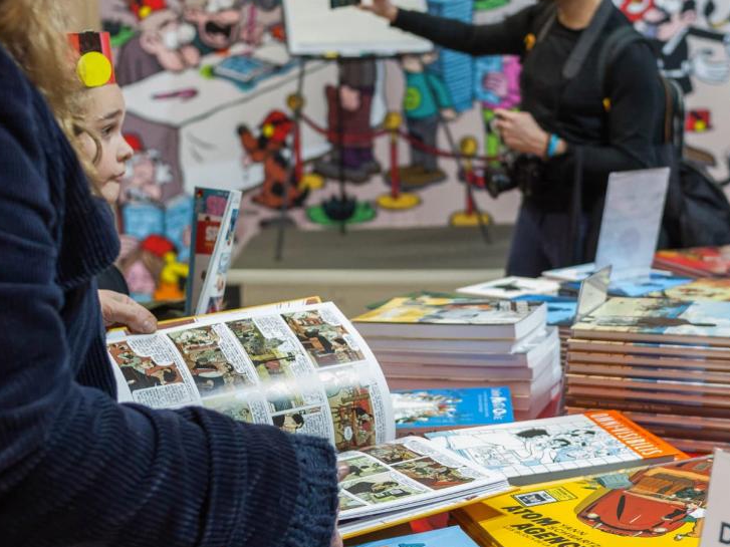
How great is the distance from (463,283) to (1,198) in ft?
12.1

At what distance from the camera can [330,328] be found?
4.46 feet

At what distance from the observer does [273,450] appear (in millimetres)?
847

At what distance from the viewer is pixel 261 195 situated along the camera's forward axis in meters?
5.23

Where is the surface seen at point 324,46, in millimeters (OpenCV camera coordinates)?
(-163, -924, 4591)

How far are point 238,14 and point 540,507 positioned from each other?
4.24 metres

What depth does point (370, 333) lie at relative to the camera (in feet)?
5.32

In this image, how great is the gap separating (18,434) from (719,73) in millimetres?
4662

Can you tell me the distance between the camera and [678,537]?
1041mm

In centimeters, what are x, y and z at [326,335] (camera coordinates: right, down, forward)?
(-4, 7, 135)

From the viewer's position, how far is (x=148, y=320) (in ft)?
4.51

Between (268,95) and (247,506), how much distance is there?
444cm

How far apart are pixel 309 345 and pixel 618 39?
193 centimetres

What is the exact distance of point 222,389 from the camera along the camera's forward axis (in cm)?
126

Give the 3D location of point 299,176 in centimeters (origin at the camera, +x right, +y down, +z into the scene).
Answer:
(-30, -45, 519)

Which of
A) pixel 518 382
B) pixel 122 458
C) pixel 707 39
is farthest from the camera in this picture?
pixel 707 39

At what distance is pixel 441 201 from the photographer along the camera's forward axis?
5152mm

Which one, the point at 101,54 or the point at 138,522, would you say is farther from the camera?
the point at 101,54

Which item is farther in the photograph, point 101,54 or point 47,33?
point 101,54

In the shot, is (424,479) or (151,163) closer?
(424,479)

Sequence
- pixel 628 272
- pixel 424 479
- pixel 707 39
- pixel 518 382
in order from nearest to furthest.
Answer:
pixel 424 479 < pixel 518 382 < pixel 628 272 < pixel 707 39

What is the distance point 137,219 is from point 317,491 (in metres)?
4.57

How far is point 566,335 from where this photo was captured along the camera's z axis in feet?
5.67
